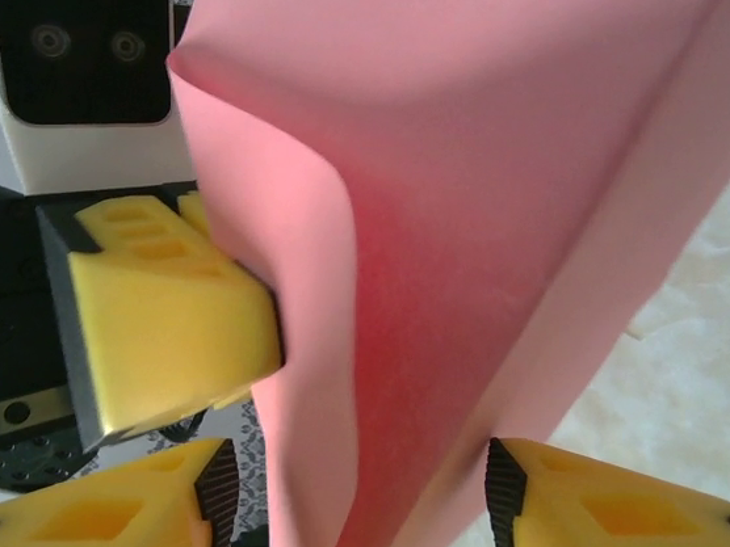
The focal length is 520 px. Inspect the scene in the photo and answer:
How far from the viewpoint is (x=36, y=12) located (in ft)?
0.406

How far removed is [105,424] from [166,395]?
13mm

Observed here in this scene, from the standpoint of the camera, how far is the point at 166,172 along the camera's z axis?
0.157 meters

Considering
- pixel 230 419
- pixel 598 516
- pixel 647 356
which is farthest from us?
pixel 230 419

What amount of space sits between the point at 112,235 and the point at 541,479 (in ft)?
0.288

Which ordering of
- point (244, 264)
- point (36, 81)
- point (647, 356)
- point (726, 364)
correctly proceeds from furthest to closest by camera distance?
1. point (647, 356)
2. point (726, 364)
3. point (36, 81)
4. point (244, 264)

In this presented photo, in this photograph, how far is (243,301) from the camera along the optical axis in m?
0.084

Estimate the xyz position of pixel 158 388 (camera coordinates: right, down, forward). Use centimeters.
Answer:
(-3.5, 2.0, 8.7)

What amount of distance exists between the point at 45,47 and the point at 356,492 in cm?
12.9

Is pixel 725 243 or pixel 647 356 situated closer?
pixel 725 243

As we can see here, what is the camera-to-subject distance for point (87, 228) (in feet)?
0.333

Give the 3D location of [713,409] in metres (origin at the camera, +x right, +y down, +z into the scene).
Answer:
(0.136, 0.053, 0.202)

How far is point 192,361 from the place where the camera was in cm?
8.6

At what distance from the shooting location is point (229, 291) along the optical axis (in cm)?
8.4

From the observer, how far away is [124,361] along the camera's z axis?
0.087 meters

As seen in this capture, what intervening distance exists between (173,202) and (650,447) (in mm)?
221

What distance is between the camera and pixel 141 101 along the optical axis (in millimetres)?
145

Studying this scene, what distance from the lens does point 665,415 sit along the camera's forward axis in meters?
0.221

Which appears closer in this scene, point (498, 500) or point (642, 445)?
point (498, 500)

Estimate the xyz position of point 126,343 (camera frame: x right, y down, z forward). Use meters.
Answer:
(-0.040, 0.012, 0.087)

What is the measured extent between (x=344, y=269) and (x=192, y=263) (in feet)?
0.101

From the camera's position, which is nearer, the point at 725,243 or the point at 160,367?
the point at 160,367

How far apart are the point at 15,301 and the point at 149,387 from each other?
0.229ft
